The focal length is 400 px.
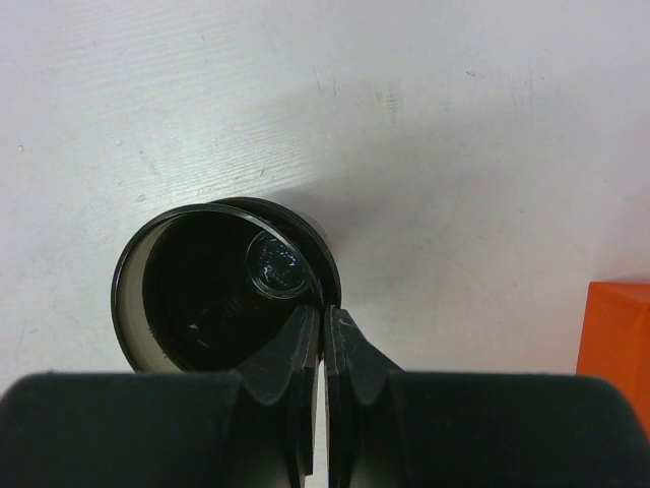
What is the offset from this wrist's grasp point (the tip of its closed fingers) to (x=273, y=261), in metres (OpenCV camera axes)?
(-0.026, -0.007, 0.087)

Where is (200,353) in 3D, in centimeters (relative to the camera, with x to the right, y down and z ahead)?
(-5.6, 5.1, 18.3)

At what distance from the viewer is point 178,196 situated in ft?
0.89

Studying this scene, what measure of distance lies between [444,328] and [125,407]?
28.4 centimetres

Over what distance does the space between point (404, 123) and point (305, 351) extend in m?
0.21

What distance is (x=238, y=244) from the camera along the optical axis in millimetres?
224

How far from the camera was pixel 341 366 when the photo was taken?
0.08 metres

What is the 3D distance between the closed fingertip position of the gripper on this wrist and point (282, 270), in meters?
0.09

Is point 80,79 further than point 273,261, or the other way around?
point 80,79

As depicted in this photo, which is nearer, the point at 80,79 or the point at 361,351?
the point at 361,351

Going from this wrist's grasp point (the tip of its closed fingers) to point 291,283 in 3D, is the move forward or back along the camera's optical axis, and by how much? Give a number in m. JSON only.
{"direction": "forward", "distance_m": 0.087}

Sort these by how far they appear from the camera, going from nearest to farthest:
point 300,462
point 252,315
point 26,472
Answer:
point 26,472 → point 300,462 → point 252,315

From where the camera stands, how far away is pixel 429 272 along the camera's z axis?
0.927ft

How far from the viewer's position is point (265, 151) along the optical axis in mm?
267

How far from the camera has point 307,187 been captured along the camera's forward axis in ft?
0.89

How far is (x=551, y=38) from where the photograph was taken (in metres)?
0.26

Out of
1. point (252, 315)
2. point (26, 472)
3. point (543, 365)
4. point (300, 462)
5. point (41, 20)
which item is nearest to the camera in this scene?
point (26, 472)

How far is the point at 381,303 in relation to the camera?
0.938 feet

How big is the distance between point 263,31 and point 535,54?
177 millimetres

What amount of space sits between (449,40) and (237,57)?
5.40 inches

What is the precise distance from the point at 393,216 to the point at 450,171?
0.05 m

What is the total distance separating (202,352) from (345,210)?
0.444ft

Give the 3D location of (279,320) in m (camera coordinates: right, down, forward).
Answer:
(-0.024, 0.043, 0.219)

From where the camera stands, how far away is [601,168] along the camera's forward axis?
0.27m

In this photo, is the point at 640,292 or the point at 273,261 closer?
the point at 273,261

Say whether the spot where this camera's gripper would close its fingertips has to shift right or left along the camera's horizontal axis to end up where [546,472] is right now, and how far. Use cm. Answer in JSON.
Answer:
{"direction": "right", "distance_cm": 1.8}

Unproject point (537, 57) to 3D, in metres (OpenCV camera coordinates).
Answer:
(0.140, -0.121, 0.258)
